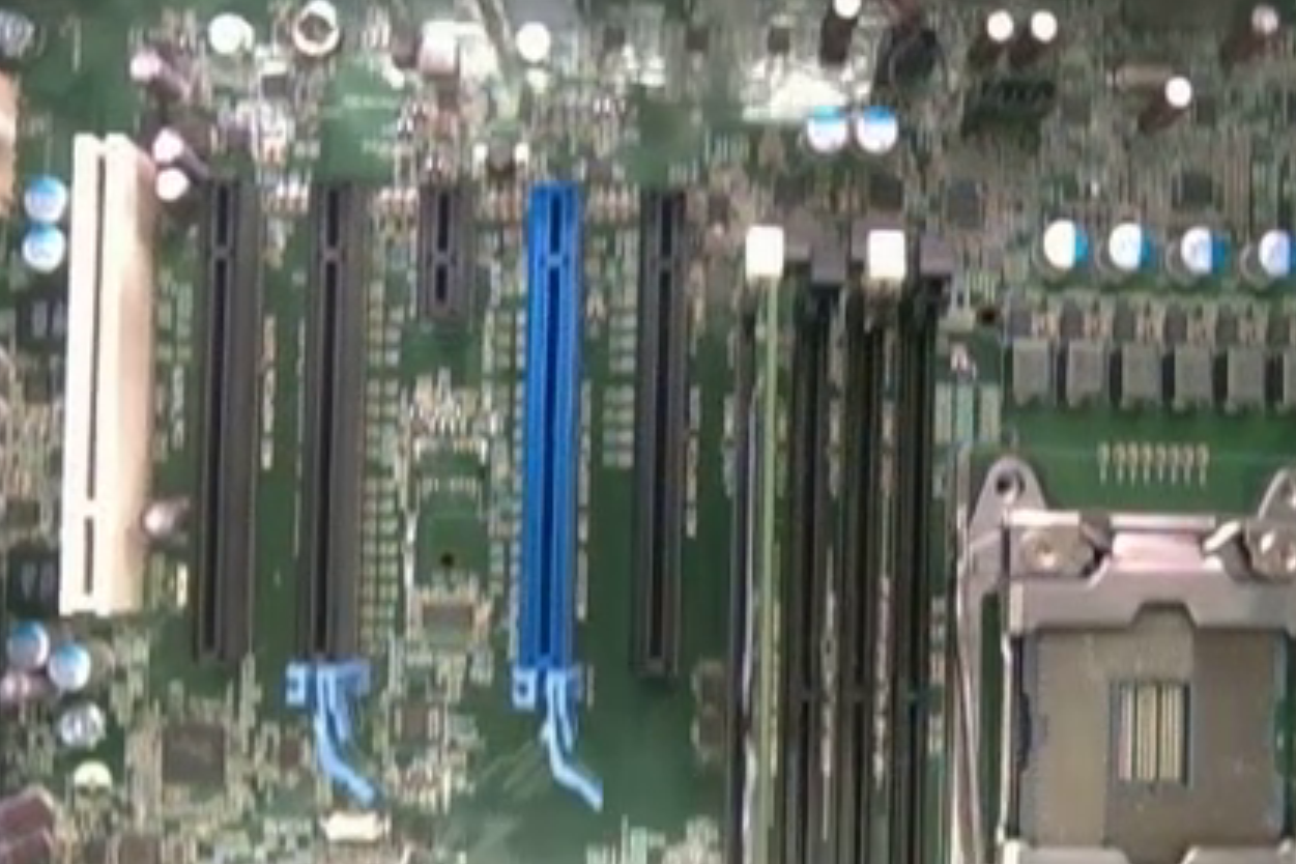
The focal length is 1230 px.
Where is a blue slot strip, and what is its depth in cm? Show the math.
Location: (548, 651)
Edge pixels: (536, 188), (557, 781)
Span in the image = sqrt((557 - 536)**2 + (781 - 188)**2) = 593 px
Actual span ~ 10.9 cm
Distance = focal length * actual span / span in the image = 1230 * 10.9 / 593 = 22.6 cm
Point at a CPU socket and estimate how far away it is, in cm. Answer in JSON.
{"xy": [1148, 682], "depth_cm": 23.6}
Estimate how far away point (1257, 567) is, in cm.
23.3
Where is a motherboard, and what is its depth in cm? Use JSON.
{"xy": [877, 464], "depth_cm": 23.6}
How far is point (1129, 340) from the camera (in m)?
0.238
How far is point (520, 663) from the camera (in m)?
0.226
